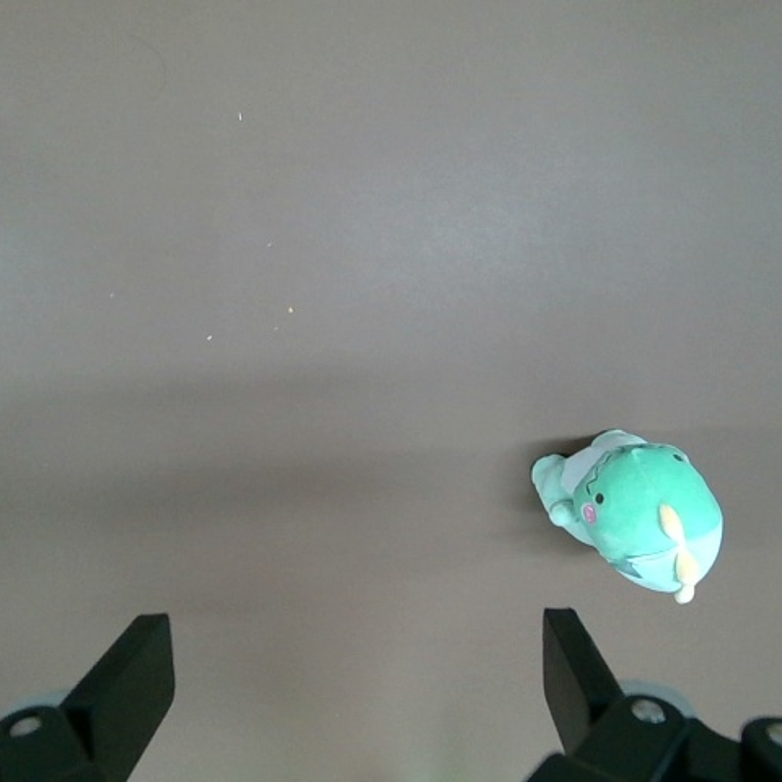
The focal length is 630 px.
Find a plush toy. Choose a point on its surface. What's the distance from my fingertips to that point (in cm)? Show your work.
Where the fingertips would meet: at (358, 623), depth ≈ 16.4 cm
Plush toy: at (629, 496), depth ≈ 46.1 cm
Ahead = object depth - fingertip depth = 46.1 - 16.4 = 29.7 cm
Right of the fingertips ≈ 17.9 cm
Down from the fingertips ≈ 1.6 cm
Total distance = √(ahead² + right² + down²) = √(29.7² + 17.9² + 1.6²) = 34.7 cm
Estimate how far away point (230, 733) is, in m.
0.67
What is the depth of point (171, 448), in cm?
61.6
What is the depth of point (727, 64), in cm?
57.5
